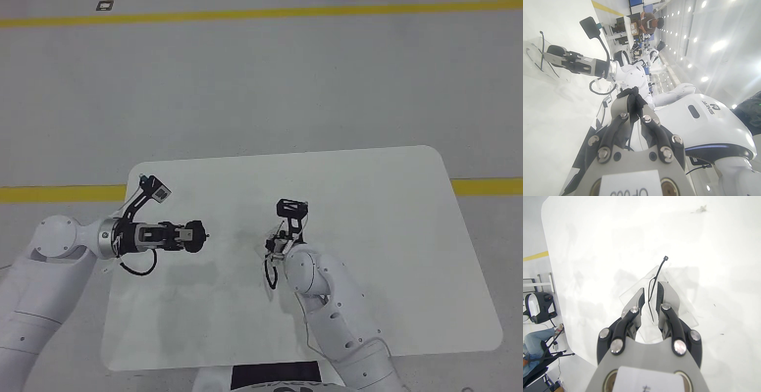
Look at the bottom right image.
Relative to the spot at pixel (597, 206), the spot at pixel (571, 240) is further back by 61 mm.
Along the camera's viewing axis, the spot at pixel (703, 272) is 123 mm out.
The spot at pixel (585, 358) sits 324 mm from the camera.
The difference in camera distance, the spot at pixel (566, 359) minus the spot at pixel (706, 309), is 2116 mm.
